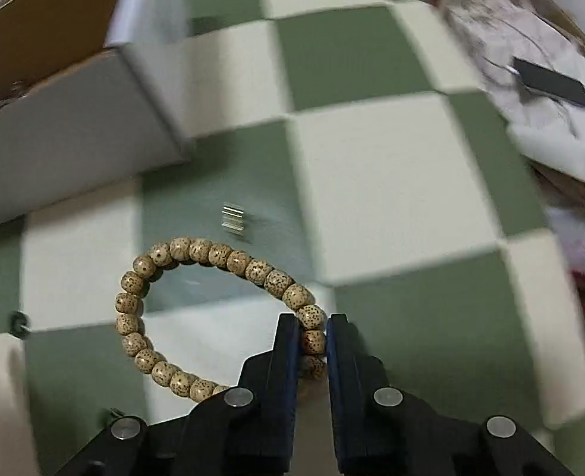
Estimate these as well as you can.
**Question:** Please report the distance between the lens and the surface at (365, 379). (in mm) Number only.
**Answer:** 82

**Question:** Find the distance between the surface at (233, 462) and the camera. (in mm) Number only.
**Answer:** 62

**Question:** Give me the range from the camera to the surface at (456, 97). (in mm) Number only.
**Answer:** 158

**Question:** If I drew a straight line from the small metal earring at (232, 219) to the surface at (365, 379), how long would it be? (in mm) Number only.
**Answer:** 87

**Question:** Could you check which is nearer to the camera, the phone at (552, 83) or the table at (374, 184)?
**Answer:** table

